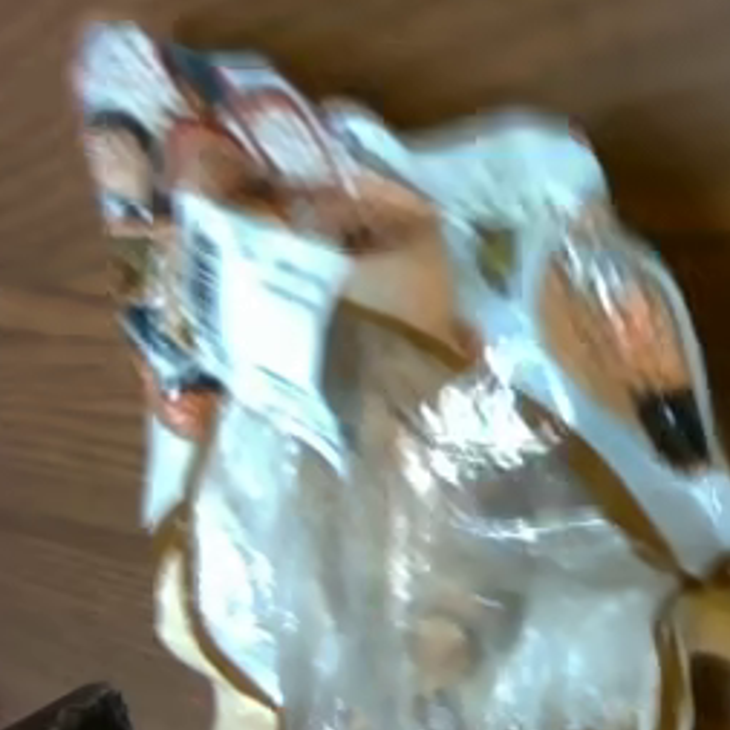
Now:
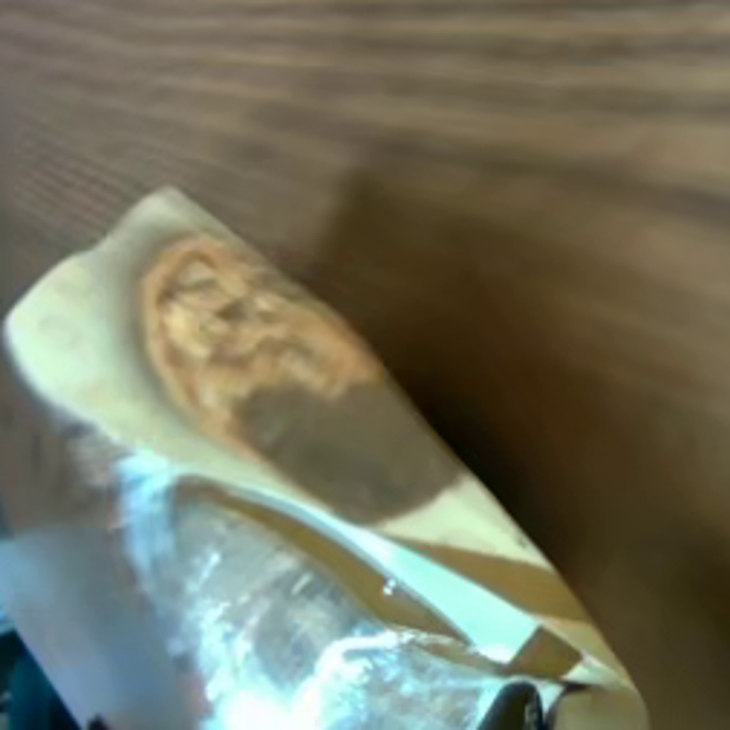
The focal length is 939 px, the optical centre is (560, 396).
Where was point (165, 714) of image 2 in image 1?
out of view
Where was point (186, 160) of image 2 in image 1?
[18, 441]
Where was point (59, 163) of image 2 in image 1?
out of view
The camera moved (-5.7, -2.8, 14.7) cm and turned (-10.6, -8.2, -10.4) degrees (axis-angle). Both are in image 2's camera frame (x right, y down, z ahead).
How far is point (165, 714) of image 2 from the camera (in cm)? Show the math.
Match in image 1: out of view, so can't triangulate
Depth by eye ≈ 33.7 cm
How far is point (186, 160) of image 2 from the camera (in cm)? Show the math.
Match in image 1: (18, 441)
Lens distortion: small
Corrected for the turn = (18, 441) rotated by (10.6, 8.2, 10.4) degrees = (193, 188)
Parallax in y = 188 − 160 = 28 px
Pixels from centre = 188 − 396 = -208 px
Depth = (focal length × move down − pixels from centre × move ahead) ÷ parallax = (939 × (-2.8) − (-208) × 14.7) ÷ 28 = (-2629.2 − (-3057.6)) ÷ 28 = 428.4 ÷ 28 = 15.3 cm
